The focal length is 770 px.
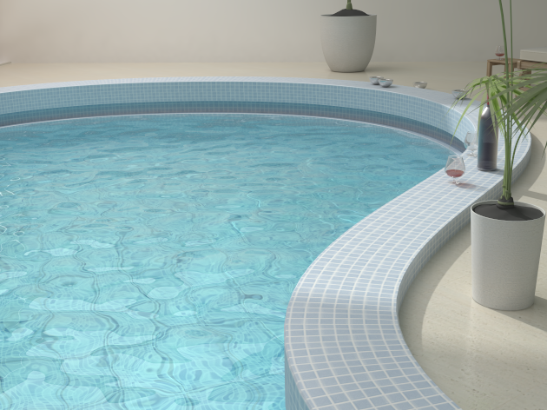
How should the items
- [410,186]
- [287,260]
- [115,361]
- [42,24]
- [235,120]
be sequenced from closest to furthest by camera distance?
1. [115,361]
2. [287,260]
3. [410,186]
4. [235,120]
5. [42,24]

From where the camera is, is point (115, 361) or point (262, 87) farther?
point (262, 87)

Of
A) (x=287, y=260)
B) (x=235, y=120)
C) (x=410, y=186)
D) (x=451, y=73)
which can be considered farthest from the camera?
(x=451, y=73)

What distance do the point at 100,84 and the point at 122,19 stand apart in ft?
8.93

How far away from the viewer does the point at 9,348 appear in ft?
9.83

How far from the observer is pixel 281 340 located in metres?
3.02

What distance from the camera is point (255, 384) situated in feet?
8.89

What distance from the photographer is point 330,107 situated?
754 centimetres

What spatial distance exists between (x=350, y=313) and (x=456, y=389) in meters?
0.43

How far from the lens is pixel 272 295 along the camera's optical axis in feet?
11.3

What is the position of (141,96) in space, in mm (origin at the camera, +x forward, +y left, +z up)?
(7792, 1348, 1101)

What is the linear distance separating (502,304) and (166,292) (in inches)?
60.0

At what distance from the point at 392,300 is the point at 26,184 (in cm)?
351

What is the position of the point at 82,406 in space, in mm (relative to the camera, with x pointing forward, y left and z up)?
(2590, 632, -668)

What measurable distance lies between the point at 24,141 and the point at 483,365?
5328 millimetres

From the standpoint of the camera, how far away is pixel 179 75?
29.1 ft

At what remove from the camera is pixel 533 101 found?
2186mm

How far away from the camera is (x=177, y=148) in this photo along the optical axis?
6305 millimetres

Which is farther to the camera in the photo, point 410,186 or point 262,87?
point 262,87

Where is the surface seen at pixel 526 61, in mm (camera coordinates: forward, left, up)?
(6819, -2259, 1283)

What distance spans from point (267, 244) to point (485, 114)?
1337mm

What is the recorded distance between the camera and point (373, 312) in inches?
96.7

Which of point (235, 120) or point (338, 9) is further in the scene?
point (338, 9)
